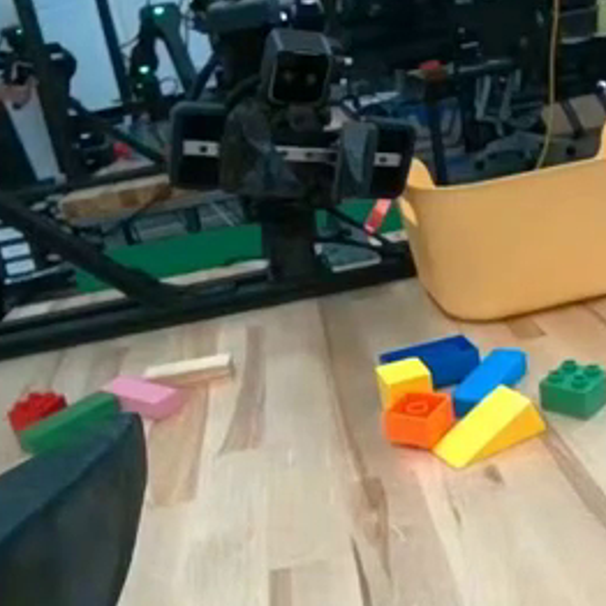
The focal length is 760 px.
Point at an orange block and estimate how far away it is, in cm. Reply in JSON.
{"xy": [419, 417], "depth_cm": 45.8}
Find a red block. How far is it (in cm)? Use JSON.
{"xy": [40, 405], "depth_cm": 58.2}
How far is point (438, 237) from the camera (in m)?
0.593
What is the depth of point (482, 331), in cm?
60.3
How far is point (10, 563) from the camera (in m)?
0.069
